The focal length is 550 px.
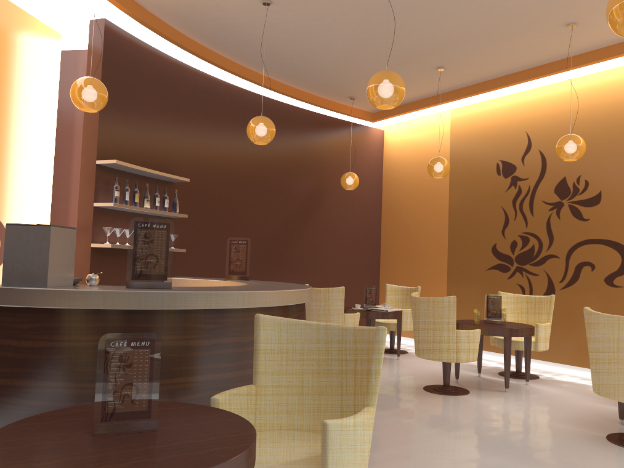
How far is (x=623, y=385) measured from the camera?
4000mm

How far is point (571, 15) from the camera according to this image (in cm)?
576

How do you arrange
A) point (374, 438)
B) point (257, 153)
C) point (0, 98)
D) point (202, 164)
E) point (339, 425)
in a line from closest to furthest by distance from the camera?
point (339, 425), point (374, 438), point (0, 98), point (202, 164), point (257, 153)

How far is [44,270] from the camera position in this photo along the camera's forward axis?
2947 mm

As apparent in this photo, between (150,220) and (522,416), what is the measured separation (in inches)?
144

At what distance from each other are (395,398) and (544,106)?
4.69 meters

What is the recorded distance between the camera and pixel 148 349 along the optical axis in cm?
191

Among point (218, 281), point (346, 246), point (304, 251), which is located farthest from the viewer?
point (346, 246)

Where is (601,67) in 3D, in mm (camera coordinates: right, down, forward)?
(3630, -2089, 6843)

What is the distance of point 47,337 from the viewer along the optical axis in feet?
9.42

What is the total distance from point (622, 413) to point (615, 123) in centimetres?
376

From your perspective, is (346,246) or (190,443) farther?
(346,246)

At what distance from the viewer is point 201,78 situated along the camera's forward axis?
7.27 metres

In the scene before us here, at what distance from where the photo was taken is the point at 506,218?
312 inches

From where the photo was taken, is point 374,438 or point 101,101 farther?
point 101,101

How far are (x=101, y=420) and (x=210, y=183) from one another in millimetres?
5765

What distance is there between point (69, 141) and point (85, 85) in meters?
2.43

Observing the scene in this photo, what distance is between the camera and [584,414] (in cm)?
501

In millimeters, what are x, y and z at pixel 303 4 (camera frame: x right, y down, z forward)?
(-84, -2412, 5736)

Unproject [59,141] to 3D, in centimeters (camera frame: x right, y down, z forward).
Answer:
(-308, -113, 665)

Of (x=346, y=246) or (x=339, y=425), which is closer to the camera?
(x=339, y=425)

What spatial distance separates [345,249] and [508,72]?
378 cm

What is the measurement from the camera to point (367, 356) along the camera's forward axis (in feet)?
8.12
